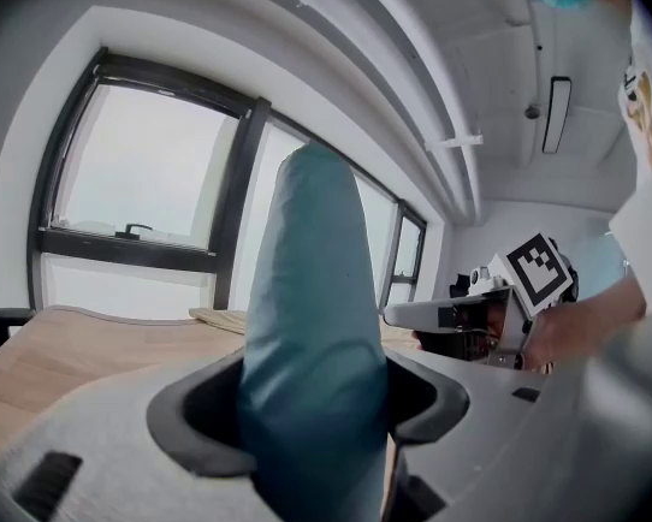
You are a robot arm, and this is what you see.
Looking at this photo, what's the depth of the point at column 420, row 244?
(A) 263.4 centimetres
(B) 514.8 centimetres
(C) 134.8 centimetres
A

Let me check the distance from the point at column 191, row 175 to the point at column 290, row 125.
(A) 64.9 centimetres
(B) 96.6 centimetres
A

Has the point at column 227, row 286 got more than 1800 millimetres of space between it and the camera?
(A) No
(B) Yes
A

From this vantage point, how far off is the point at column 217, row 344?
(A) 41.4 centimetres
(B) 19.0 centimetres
A

